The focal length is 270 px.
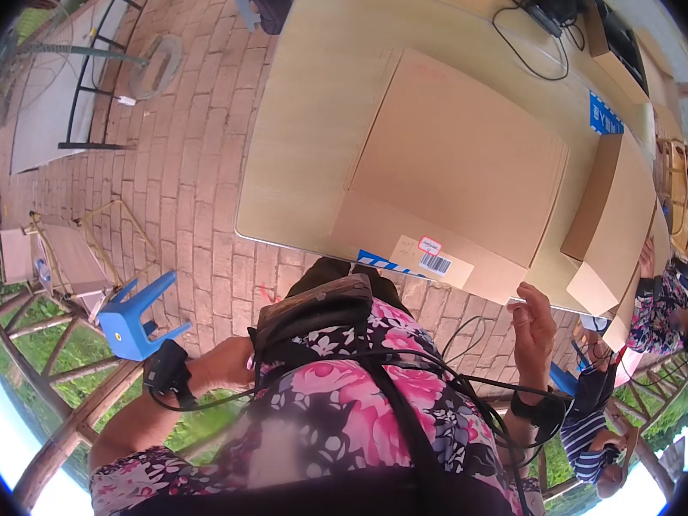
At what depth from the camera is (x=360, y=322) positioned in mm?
338

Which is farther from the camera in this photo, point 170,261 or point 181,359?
point 170,261

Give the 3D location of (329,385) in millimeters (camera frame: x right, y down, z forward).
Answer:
(-13, 111, 212)

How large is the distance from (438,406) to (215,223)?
1330 mm

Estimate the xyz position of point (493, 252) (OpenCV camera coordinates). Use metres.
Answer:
(0.251, -0.008, 0.398)

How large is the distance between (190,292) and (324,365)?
1.47 m

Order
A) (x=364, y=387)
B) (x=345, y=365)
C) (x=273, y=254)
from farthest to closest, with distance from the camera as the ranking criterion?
(x=273, y=254) → (x=345, y=365) → (x=364, y=387)

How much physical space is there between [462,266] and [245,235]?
40.0cm

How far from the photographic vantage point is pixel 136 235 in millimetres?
1309

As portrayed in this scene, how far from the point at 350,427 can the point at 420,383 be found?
0.343 ft

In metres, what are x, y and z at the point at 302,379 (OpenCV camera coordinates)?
(-0.038, 0.111, 0.224)

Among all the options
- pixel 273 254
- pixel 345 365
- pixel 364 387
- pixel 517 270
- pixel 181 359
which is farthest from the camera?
pixel 273 254

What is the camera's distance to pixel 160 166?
3.855ft

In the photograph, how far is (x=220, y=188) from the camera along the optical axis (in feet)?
3.96

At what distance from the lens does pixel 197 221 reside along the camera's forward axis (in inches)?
49.80

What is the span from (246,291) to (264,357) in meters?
1.07

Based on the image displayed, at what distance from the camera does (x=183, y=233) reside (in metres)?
1.29

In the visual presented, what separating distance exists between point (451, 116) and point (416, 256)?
228 mm

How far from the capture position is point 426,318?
135.8 centimetres

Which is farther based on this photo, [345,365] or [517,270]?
[517,270]

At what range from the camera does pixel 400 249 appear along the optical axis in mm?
415

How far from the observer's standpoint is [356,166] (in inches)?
14.57
